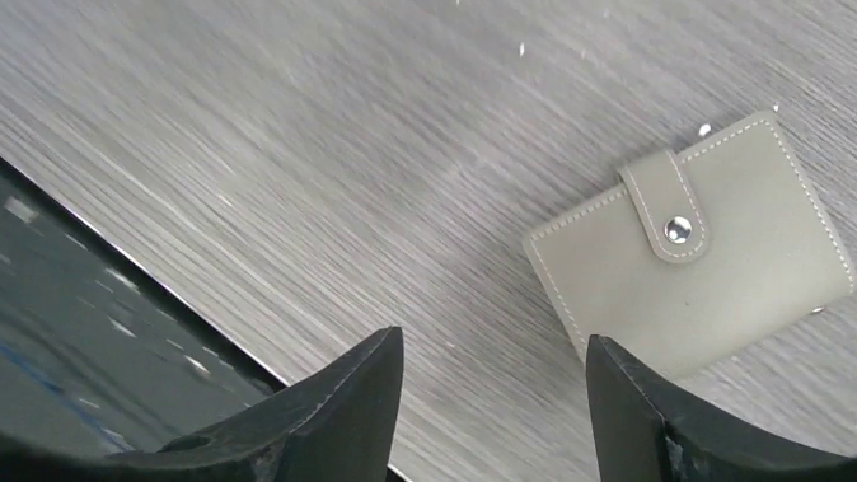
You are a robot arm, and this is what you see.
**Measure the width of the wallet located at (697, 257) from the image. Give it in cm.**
10.4 cm

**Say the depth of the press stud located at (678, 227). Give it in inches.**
7.9 in

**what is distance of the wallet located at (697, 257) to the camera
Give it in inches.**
8.0 in

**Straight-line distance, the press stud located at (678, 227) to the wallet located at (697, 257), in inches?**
0.5 in

